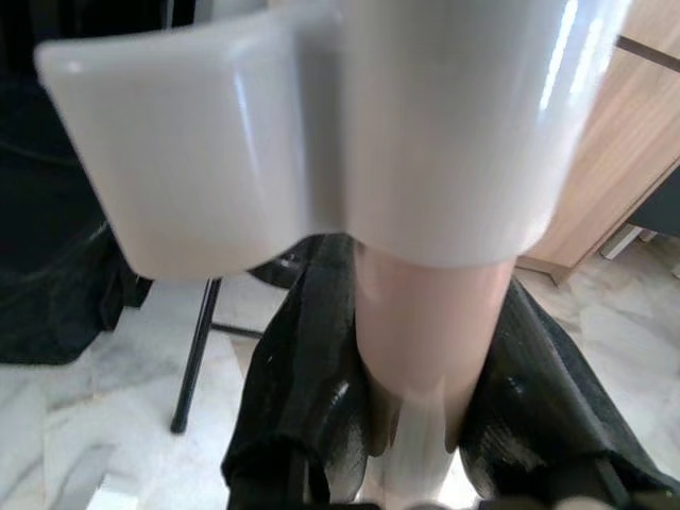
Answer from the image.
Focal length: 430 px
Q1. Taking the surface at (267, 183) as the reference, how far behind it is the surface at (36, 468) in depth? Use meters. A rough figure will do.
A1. ~0.52 metres

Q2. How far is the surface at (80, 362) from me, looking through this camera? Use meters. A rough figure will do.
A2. ~0.70 metres

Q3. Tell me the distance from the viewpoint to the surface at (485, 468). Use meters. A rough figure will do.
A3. ~0.06 metres

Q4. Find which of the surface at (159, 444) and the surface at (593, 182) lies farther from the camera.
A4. the surface at (593, 182)

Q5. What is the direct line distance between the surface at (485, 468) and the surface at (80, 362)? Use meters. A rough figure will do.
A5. ~0.80 metres

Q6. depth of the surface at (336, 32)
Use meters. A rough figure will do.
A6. ~0.05 metres

